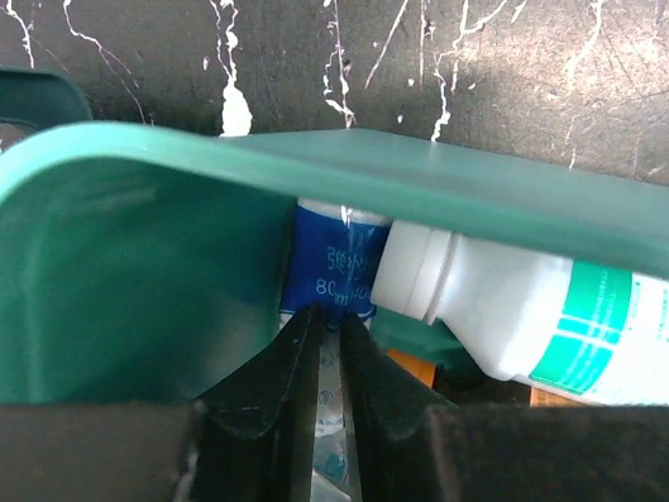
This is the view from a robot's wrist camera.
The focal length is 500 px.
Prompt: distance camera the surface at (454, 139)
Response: It's about 15.4 centimetres away.

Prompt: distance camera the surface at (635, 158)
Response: It's about 14.4 centimetres away.

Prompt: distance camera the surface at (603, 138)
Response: It's about 14.4 centimetres away.

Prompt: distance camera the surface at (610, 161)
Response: It's about 14.6 centimetres away.

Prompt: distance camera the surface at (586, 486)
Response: It's about 3.0 centimetres away.

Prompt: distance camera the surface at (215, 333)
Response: It's about 12.0 centimetres away.

